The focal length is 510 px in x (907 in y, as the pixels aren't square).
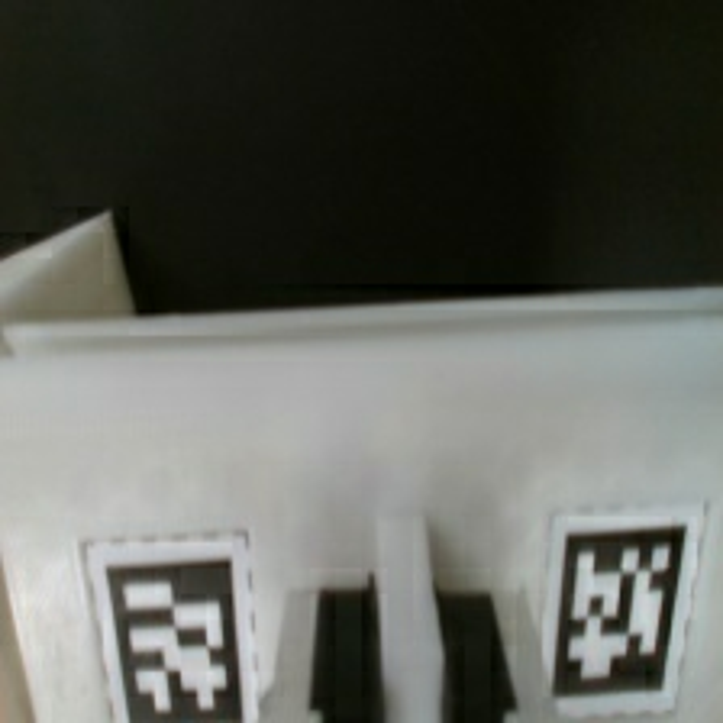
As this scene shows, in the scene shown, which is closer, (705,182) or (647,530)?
(647,530)

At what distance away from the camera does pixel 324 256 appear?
5.30 inches

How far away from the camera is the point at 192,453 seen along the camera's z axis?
10.5 centimetres

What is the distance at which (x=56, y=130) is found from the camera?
12.6 centimetres

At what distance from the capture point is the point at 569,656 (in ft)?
0.388

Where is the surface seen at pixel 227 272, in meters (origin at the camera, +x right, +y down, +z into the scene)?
(-0.037, -0.012, 0.135)

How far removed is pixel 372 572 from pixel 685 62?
104 mm

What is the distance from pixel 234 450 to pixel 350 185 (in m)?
0.050

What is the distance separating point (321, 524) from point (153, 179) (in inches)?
2.62

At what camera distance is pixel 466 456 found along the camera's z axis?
0.107 metres

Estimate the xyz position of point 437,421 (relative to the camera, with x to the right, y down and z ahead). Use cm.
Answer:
(1.5, 0.8, 10.5)

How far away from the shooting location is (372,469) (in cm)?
10.7

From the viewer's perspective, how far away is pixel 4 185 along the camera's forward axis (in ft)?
0.421

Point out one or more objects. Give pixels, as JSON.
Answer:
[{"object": "black-and-white square tags", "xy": [179, 631]}]

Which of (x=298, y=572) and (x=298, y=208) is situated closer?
(x=298, y=572)

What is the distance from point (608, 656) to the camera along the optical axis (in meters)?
0.119

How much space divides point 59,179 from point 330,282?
69 millimetres
